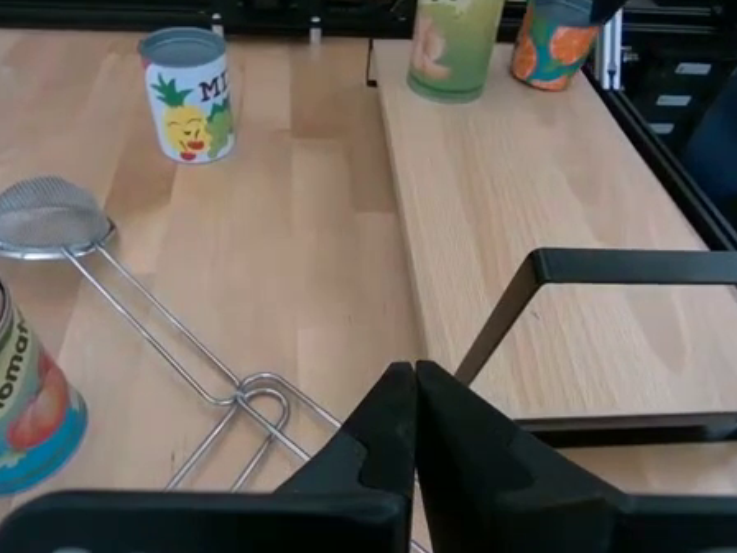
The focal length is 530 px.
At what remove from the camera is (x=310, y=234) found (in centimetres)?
39.6

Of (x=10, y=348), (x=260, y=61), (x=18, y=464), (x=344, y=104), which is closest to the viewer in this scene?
(x=10, y=348)

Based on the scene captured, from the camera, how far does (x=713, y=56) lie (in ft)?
2.22

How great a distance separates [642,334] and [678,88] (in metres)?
0.55

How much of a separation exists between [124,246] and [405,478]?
1.184 feet

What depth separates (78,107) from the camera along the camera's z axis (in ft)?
1.58

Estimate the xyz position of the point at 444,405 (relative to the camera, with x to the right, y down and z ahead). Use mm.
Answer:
(12, 20, 83)

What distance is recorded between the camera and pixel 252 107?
506 millimetres

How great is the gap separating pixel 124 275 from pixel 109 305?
26 mm

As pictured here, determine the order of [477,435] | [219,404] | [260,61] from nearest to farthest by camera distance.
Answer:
[477,435] < [219,404] < [260,61]

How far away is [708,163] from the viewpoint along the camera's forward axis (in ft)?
3.26

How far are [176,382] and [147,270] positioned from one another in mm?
95

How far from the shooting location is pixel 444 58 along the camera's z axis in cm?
42.6

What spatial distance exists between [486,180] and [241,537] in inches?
14.68

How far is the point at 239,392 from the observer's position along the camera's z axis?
0.982 feet

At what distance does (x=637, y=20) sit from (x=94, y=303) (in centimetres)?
69.5

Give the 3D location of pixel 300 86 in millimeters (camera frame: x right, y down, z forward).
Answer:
(-69, -191, 539)

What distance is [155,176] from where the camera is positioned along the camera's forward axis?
0.43 metres

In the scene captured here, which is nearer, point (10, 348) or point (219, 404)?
point (10, 348)

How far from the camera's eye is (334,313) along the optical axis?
1.144ft

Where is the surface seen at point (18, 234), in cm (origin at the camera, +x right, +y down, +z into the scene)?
(-22.0, -2.6, 33.0)

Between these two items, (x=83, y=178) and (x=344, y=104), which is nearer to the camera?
(x=83, y=178)

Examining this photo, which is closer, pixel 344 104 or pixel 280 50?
pixel 344 104
